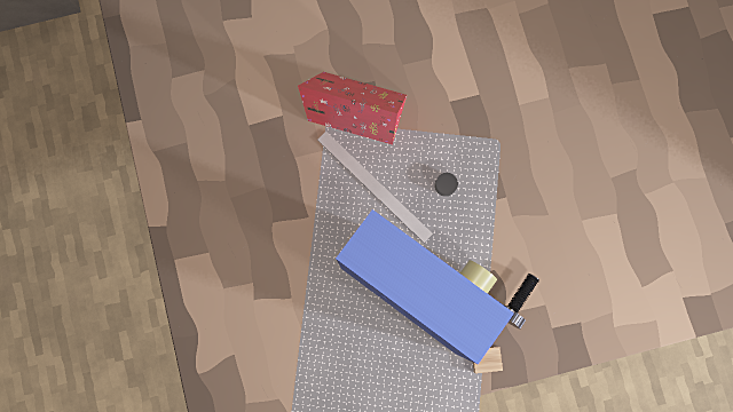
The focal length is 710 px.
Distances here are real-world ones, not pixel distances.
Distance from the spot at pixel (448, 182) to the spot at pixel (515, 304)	202 millimetres
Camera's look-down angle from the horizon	81°
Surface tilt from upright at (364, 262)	90°
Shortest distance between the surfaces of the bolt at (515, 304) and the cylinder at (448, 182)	159 millimetres
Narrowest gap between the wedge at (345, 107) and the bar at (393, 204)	9 millimetres
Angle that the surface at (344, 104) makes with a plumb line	1°
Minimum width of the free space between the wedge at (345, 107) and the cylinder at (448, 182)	85 millimetres
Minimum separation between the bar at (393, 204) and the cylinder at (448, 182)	50 millimetres
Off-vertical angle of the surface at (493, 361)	90°
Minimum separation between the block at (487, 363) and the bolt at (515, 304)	37 millimetres
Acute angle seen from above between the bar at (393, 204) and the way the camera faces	46°
